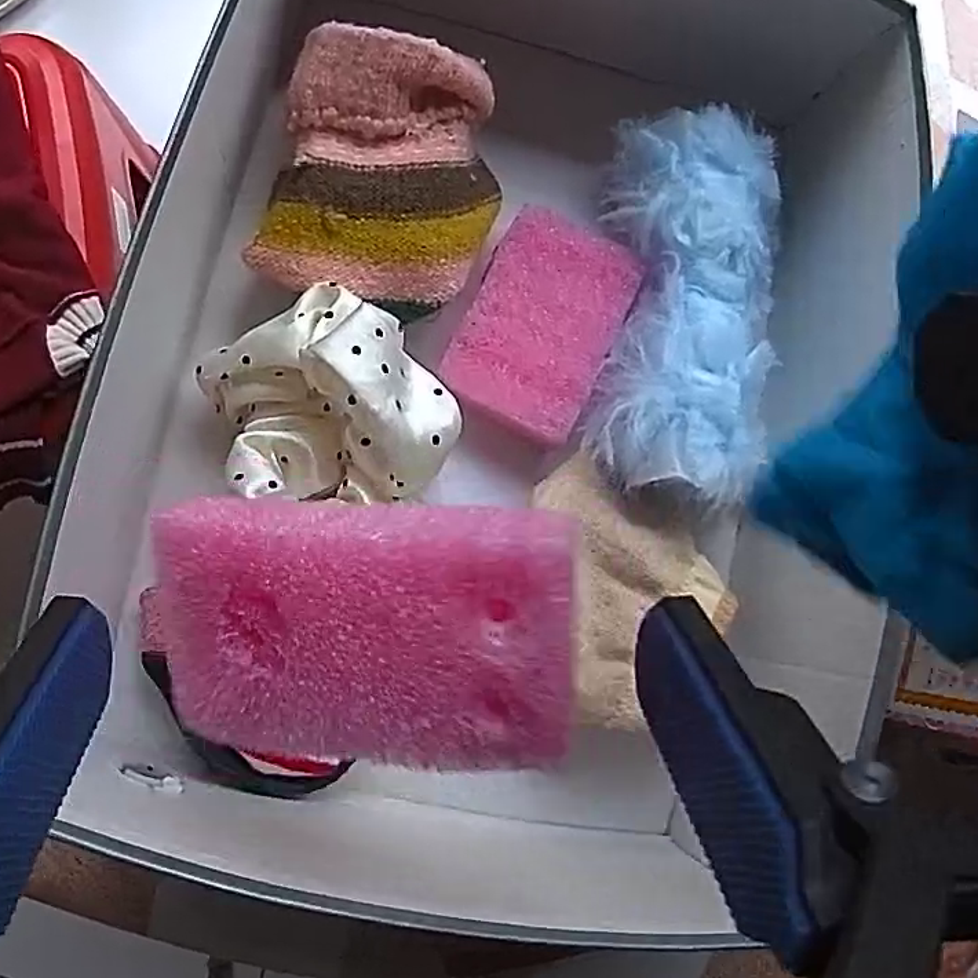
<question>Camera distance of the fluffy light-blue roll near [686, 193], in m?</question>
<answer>Around 0.251 metres.</answer>
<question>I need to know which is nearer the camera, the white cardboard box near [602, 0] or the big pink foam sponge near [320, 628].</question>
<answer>Should be the big pink foam sponge.</answer>
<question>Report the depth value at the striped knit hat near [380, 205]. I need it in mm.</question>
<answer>It's roughly 243 millimetres from the lens.</answer>
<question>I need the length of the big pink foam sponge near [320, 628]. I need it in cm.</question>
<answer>I'd say 5.2 centimetres.</answer>
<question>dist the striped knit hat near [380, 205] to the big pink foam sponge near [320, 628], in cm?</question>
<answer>Roughly 16.6 centimetres.</answer>
